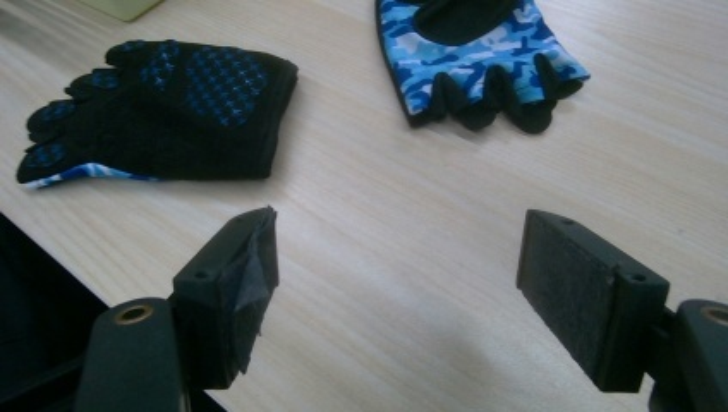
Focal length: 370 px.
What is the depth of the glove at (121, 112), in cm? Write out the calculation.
True span ≈ 12.5 cm
Opposite edges: (31, 116), (286, 106)
Apparent span = sqrt((286 - 31)^2 + (116 - 106)^2) = 255 px
Distance = focal length * true span / apparent span = 370 * 12.5 / 255 = 18.1 cm
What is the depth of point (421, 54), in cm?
18.0
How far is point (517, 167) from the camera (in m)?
0.16
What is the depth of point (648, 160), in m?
0.17
